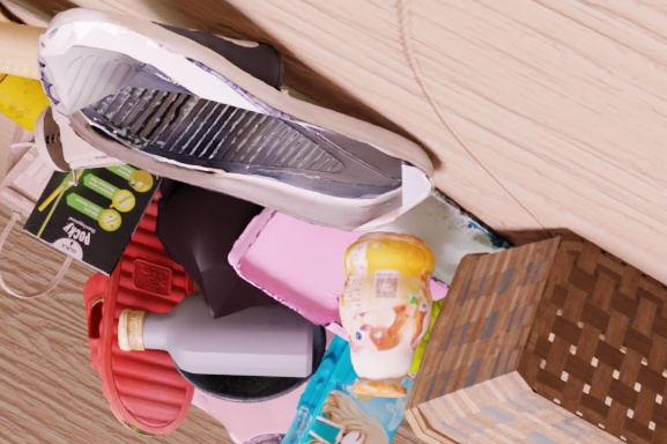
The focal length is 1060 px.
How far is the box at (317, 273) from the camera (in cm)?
80.3
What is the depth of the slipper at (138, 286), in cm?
96.5
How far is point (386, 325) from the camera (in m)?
0.688
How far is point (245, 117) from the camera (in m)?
0.612
